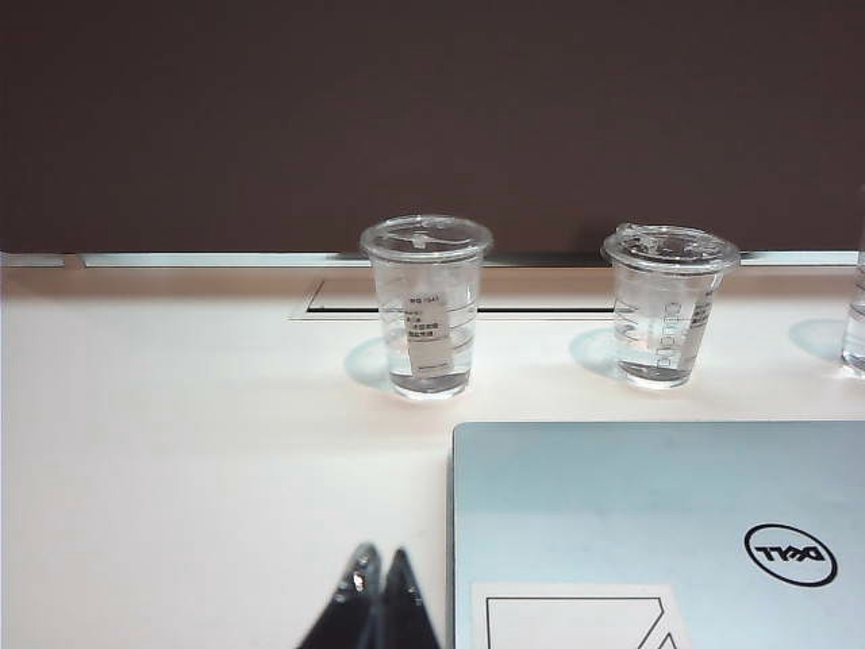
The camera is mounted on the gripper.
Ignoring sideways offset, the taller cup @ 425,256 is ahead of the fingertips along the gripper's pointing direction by 31.7 cm.
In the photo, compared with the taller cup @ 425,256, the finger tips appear lower.
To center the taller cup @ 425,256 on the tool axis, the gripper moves 0.7 cm left and 7.9 cm down.
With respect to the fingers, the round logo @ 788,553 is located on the right.
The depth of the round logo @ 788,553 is 29.9 cm.
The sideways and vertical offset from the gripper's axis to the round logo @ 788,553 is 17.5 cm right and 16.2 cm down.
